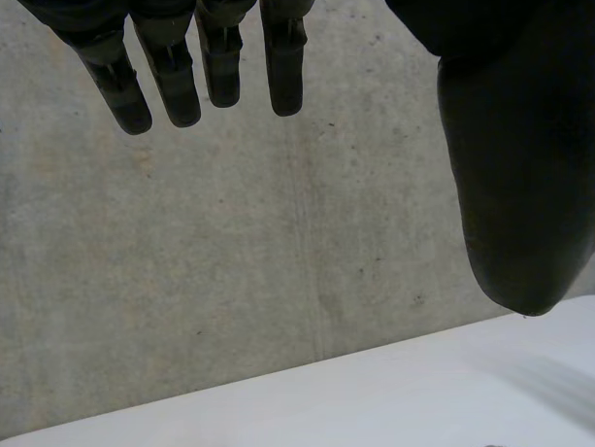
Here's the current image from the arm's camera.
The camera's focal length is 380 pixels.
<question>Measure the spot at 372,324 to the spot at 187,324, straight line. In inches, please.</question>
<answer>~13.4 in</answer>
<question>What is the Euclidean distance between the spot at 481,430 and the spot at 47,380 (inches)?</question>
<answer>~25.1 in</answer>
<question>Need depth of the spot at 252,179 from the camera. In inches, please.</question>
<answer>~25.8 in</answer>
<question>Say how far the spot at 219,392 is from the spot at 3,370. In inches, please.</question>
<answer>~13.2 in</answer>
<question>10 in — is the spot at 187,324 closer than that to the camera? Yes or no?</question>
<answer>No</answer>
